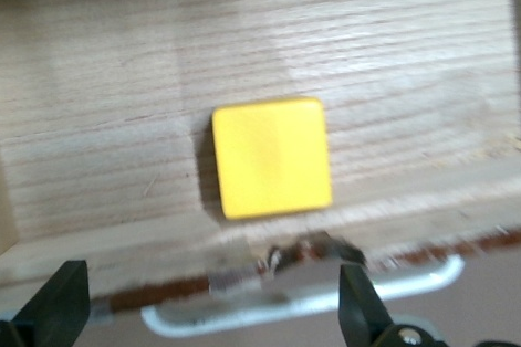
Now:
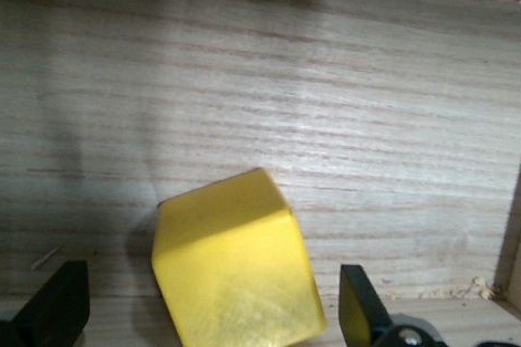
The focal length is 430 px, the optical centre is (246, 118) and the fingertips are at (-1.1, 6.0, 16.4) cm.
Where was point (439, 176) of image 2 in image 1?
[444, 53]
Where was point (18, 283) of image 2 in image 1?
[136, 210]
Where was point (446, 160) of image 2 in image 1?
[445, 39]
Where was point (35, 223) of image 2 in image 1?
[139, 161]
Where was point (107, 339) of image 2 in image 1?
[195, 226]
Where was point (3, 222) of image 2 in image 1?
[116, 164]
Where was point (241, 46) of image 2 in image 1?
out of view
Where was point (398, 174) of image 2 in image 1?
[408, 59]
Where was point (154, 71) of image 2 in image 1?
[198, 25]
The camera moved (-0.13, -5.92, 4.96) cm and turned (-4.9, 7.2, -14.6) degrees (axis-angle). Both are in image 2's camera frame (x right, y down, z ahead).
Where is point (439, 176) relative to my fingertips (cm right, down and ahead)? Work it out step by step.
In image 1: (444, 53)
Lens distortion: small
With the camera's turn undone = (444, 53) rotated by (4.9, -7.2, 14.6) degrees = (398, 63)
Parallax in y = 63 - 176 = -113 px
Pixels from centre = 63 - 118 = -55 px
Depth = (focal length × move down - pixels from centre × move ahead) / parallax = (430 × (-5.92) - (-55) × 4.96) / (-113) = (-2545.6 - (-272.8)) / (-113) = -2272.8 / (-113) = 20.1 cm
Right of the camera = (x - centre x) × depth / focal length = (439 - 246) × 20.1 / 430 = 9.0 cm
Down from the camera = (y - centre y) × depth / focal length = (176 - 118) × 20.1 / 430 = 2.7 cm
Offset = (right, down, depth) - fingertips = (9.0, 2.7, 20.1) - (-1.1, 6.0, 16.4) = (10.1, -3.3, 3.7) cm
Between the fingers? no
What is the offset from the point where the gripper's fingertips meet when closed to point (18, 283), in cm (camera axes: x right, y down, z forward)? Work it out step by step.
In image 1: (136, 210)
Lens distortion: small
With the camera's turn undone = (136, 210) rotated by (4.9, -7.2, 14.6) degrees = (62, 137)
Parallax in y = 137 - 283 = -146 px
Pixels from centre = 137 - 118 = 19 px
Depth = (focal length × move down - pixels from centre × move ahead) / parallax = (430 × (-5.92) - 19 × 4.96) / (-146) = (-2545.6 - 94.24) / (-146) = -2639.84 / (-146) = 18.1 cm
Right of the camera = (x - centre x) × depth / focal length = (18 - 246) × 18.1 / 430 = -9.6 cm
Down from the camera = (y - centre y) × depth / focal length = (283 - 118) × 18.1 / 430 = 6.9 cm
Offset = (right, down, depth) - fingertips = (-9.6, 6.9, 18.1) - (-1.1, 6.0, 16.4) = (-8.5, 0.9, 1.7) cm
Between the fingers? no
